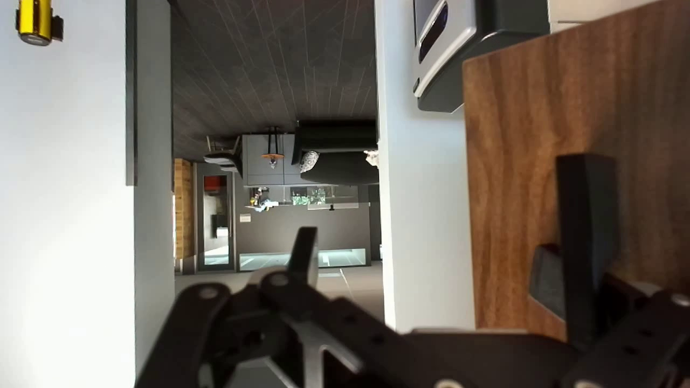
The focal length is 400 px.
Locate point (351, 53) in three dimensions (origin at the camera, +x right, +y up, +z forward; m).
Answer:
(0.027, 1.228, 3.398)

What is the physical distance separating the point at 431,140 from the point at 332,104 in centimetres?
389.1

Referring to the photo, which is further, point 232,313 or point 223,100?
point 223,100

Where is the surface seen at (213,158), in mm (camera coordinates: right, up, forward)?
(-2101, 590, 6189)

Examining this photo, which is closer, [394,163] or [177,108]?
[394,163]

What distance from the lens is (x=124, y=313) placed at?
1.847m

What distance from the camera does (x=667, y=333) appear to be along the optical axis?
0.307 feet

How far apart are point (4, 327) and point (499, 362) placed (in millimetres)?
2394

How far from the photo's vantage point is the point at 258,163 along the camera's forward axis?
5.905 metres

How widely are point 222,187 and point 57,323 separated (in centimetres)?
611.8

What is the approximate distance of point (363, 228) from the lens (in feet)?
23.530

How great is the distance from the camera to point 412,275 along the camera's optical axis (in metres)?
0.951

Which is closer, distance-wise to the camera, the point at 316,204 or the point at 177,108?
the point at 177,108

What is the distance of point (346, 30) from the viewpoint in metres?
3.022

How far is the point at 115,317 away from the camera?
1842 mm

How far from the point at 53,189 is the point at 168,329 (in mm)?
2199

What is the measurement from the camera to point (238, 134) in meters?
5.971
